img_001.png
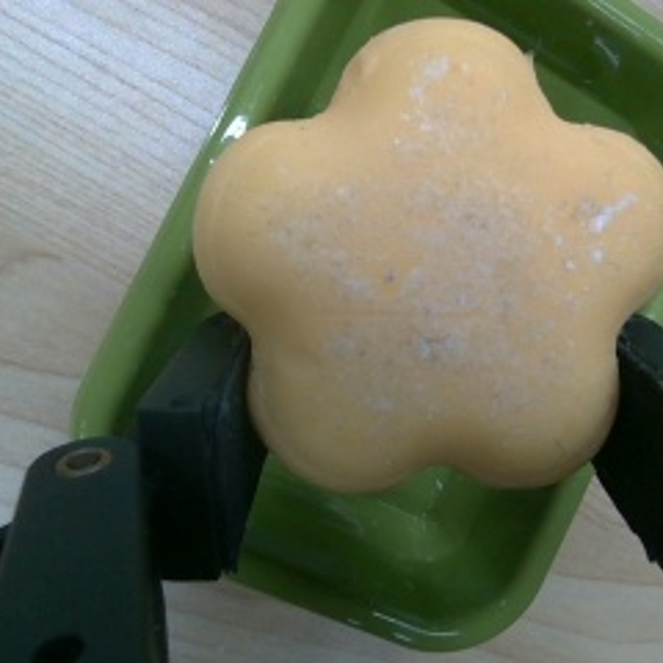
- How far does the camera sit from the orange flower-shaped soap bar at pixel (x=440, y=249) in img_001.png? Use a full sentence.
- In camera coordinates, the orange flower-shaped soap bar at pixel (x=440, y=249) in img_001.png has a depth of 69 millimeters.
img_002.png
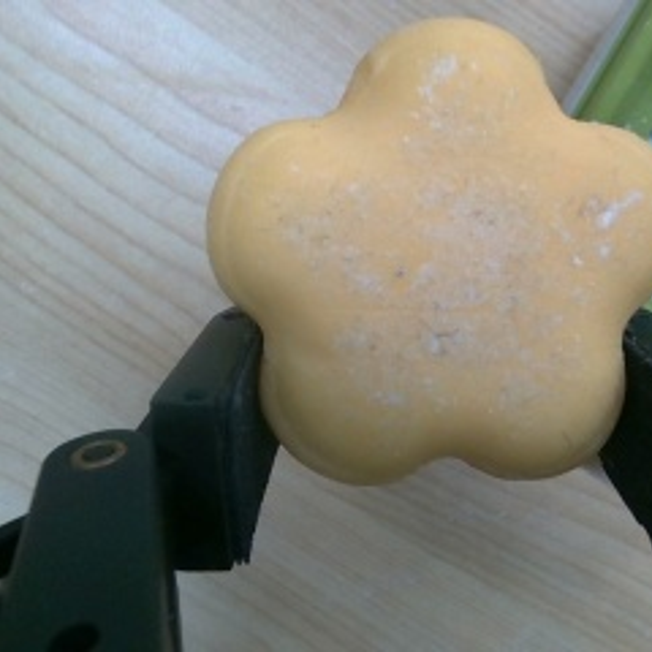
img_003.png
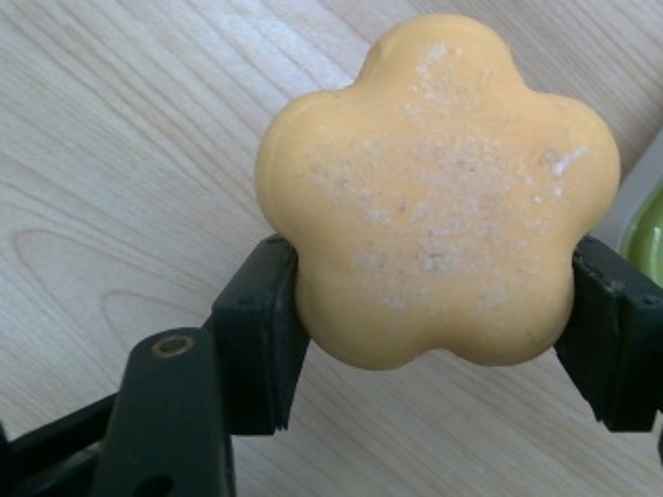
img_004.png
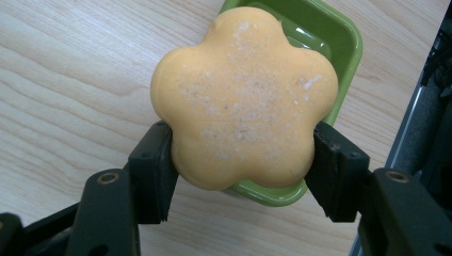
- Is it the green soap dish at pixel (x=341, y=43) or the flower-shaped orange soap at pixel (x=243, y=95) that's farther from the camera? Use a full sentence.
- Measured from the camera, the farther of the green soap dish at pixel (x=341, y=43) and the flower-shaped orange soap at pixel (x=243, y=95) is the green soap dish.
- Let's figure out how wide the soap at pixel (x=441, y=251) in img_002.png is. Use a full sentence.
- Width-wise, the soap at pixel (x=441, y=251) in img_002.png comes in at 59 millimeters.
